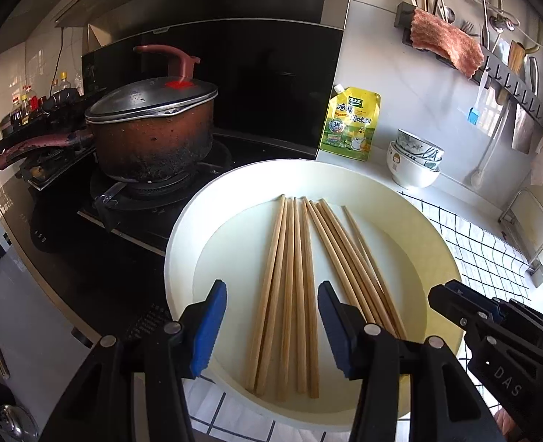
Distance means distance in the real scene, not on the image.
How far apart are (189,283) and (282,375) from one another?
0.113m

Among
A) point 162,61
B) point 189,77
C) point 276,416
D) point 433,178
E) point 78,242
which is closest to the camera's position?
point 276,416

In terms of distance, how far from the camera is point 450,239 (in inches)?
13.47

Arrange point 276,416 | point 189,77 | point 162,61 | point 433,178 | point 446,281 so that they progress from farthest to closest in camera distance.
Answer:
point 162,61 → point 433,178 → point 189,77 → point 446,281 → point 276,416

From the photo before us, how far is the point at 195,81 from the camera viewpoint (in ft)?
0.873

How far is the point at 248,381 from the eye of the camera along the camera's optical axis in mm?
138

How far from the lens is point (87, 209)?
28.5cm

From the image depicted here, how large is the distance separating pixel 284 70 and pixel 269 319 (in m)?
0.458

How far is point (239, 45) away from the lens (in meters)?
0.382

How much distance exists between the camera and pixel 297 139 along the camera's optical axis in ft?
1.625

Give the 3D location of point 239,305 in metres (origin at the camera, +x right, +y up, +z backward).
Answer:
(-0.029, -0.075, -0.191)

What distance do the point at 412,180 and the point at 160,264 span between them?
19.49 inches

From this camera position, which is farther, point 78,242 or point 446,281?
point 78,242

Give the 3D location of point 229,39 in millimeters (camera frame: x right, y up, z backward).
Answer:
(-94, 402, -376)

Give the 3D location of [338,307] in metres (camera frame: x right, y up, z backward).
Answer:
(0.030, -0.038, -0.092)

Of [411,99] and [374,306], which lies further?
[411,99]

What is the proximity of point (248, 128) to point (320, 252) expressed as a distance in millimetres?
381

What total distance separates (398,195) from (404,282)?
0.113m

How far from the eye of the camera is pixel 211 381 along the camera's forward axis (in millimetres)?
151

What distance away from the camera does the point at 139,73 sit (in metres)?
0.466

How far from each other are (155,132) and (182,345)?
0.738ft

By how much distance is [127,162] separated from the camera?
0.742ft
